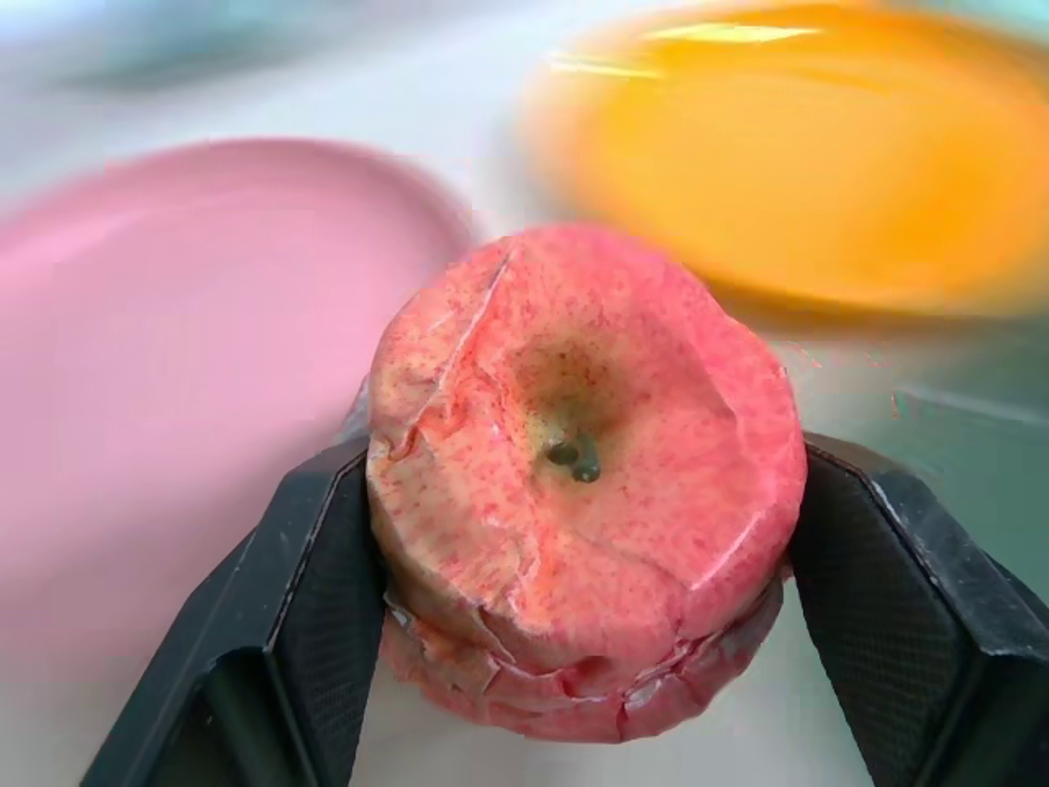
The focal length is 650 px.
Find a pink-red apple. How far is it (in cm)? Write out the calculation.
Location: (587, 451)
Endpoints: (586, 227), (586, 740)
Size in pixels = 740 - 227 = 513 px
Actual size: about 6.9 cm
Distance from the camera = focal length * actual size / size in pixels = 650 * 6.9 / 513 = 8.7 cm
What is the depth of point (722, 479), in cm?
7.6
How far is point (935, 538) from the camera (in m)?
0.066
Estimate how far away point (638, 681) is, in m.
0.074
